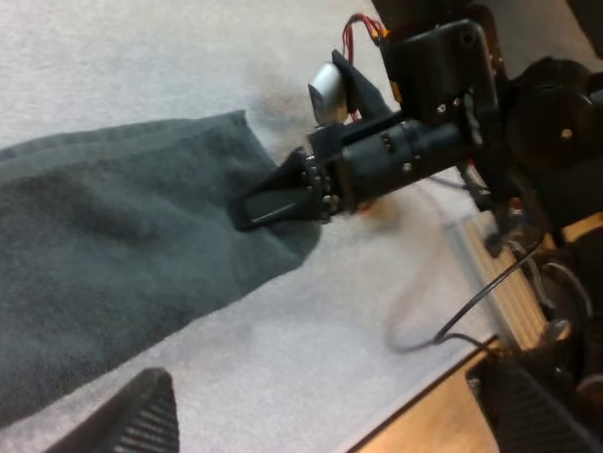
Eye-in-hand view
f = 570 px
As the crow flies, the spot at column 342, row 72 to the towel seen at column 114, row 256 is 21.8 centimetres.
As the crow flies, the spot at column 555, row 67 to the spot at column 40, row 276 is 35.6 centimetres.
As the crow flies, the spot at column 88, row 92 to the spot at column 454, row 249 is 40.8 centimetres.
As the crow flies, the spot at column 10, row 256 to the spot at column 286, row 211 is 18.2 centimetres.
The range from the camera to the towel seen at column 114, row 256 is 37.1 centimetres.
